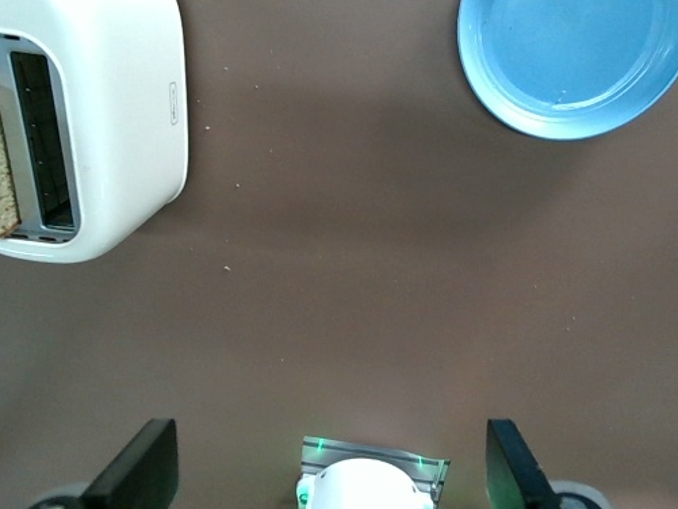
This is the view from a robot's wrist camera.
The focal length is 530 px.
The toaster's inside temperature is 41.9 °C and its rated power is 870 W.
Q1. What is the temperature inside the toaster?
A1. 41.9 °C

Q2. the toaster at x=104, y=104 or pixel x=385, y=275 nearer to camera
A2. The toaster at x=104, y=104.

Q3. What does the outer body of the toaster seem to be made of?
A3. Plastic

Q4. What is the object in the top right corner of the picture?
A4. A blue plate

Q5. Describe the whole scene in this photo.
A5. A brown tabletop with scattered crumbs is seen from above, with a white toaster holding bread at the upper left and a blue plate at the upper right. Two dark gripper fingers reach in from the bottom edge, with a white rounded object on a grey piece between them.

